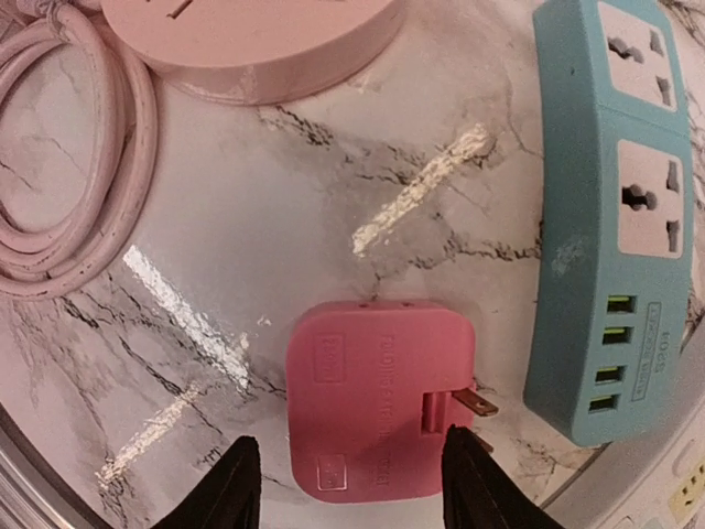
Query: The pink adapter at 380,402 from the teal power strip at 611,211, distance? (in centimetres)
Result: Straight line: 8.6 cm.
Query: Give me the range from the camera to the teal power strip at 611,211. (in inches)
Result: Estimated at 3.5 in.
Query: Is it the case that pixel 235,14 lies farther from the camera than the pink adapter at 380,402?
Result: no
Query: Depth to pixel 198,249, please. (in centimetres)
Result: The depth is 11.3 cm.
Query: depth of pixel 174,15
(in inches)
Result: I'd say 3.1 in.
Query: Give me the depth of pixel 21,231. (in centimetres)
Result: Around 10.8 cm.
